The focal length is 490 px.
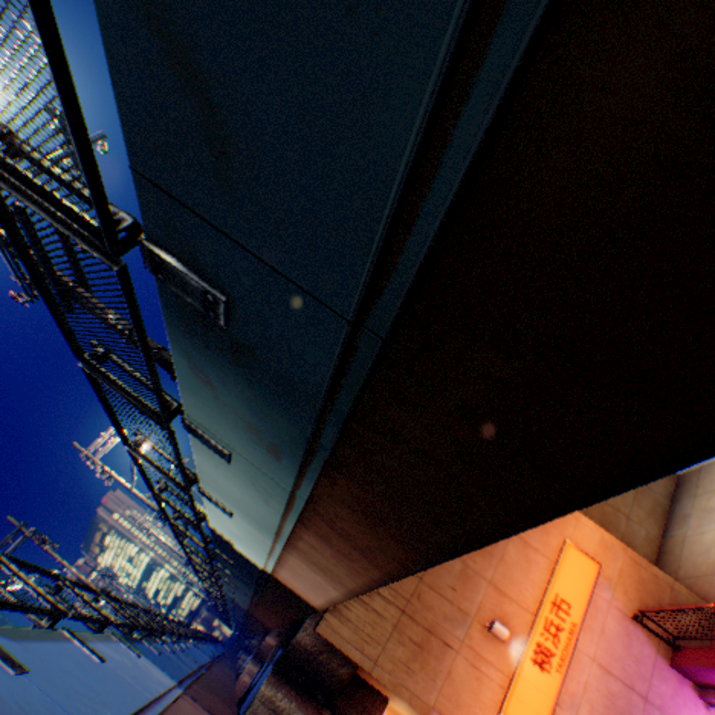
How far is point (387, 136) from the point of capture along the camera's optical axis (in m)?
1.38

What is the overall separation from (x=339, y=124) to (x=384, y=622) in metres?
11.8

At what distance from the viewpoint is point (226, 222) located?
2.13 meters

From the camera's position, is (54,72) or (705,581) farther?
(705,581)

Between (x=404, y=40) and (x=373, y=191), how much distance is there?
446 mm

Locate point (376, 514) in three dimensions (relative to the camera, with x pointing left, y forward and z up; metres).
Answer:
(-0.15, 3.69, -1.18)

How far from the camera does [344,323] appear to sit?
84.1 inches

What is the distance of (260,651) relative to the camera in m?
22.7

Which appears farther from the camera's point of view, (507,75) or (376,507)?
(376,507)

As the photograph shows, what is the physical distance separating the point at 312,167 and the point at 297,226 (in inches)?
11.7

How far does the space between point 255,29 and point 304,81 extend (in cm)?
19

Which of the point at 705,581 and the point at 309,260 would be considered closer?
the point at 309,260

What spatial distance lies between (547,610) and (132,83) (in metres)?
13.6

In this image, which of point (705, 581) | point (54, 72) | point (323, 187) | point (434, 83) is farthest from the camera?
point (705, 581)

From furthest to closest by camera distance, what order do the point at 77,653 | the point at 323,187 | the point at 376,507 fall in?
the point at 77,653, the point at 376,507, the point at 323,187

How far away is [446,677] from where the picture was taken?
1083cm

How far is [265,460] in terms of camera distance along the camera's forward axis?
426 cm

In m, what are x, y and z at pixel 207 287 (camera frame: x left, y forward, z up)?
(0.78, 2.60, 0.36)

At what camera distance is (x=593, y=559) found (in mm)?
12774

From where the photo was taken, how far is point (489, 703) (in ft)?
35.3

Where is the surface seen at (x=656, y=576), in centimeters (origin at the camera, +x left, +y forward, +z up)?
(-817, 1300, -599)

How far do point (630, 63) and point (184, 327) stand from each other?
2849mm

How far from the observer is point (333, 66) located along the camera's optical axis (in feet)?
4.36
